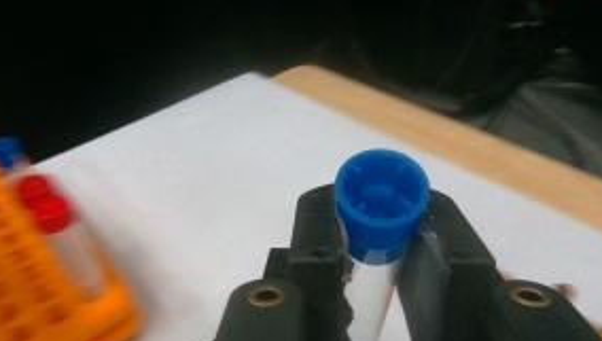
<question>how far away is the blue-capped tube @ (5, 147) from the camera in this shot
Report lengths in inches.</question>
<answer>Approximately 11.9 in.</answer>
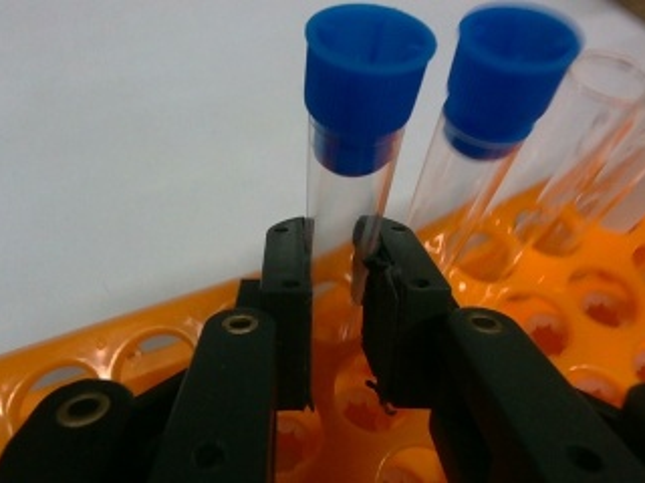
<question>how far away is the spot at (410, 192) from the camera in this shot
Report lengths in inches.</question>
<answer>Approximately 7.8 in.</answer>
